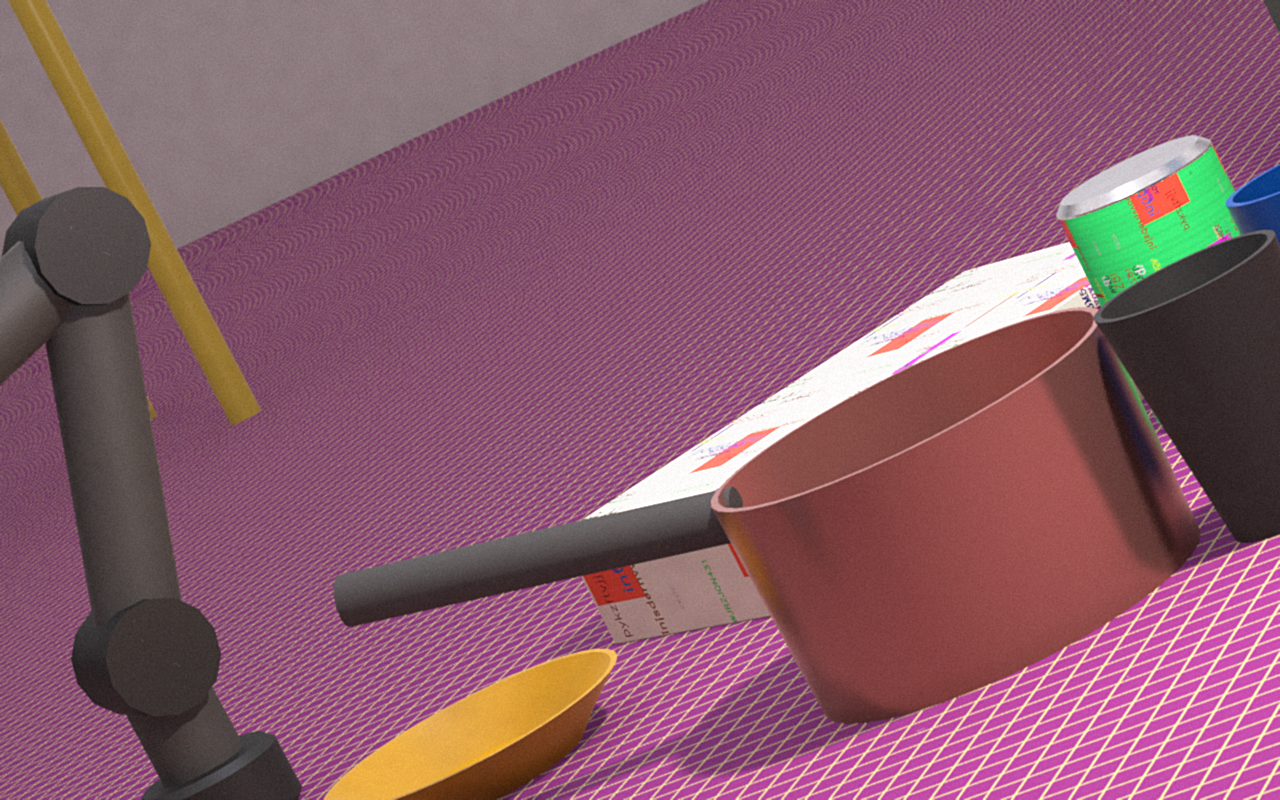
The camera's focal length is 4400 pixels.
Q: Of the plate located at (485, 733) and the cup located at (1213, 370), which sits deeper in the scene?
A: plate
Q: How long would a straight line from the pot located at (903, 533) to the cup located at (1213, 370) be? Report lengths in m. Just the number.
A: 0.13
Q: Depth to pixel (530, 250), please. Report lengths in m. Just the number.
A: 3.82
